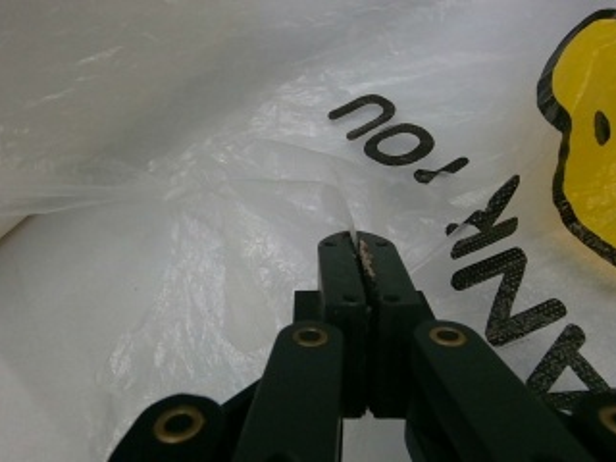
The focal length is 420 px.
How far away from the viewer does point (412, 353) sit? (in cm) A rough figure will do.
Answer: Its depth is about 7 cm.
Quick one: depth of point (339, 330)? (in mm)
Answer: That's 77 mm.
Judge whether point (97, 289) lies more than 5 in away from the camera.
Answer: Yes.
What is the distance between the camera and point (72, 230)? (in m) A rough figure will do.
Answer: That's 0.19 m.
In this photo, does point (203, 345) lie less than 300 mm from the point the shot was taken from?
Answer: Yes.
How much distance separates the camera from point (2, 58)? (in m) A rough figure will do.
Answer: 0.15 m, roughly.
